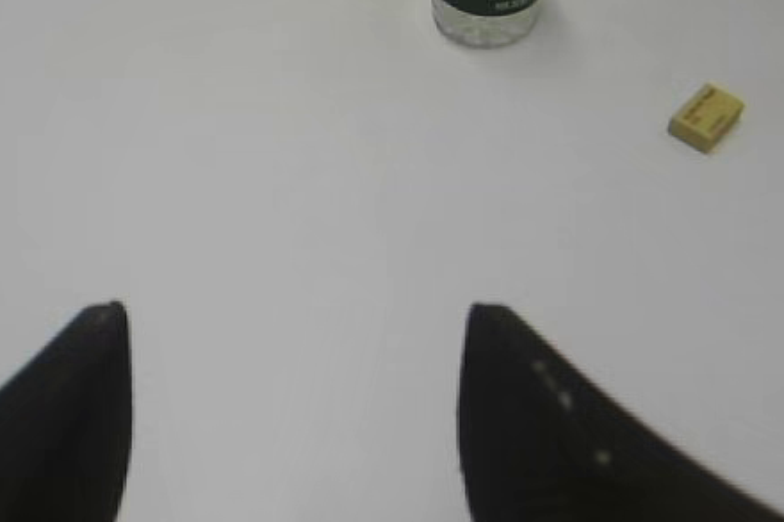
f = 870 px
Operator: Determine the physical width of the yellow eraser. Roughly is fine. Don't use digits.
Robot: twenty-two millimetres
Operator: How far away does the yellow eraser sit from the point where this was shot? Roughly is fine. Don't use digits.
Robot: four hundred twenty-eight millimetres
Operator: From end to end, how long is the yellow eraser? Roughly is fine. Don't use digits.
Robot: thirty-four millimetres
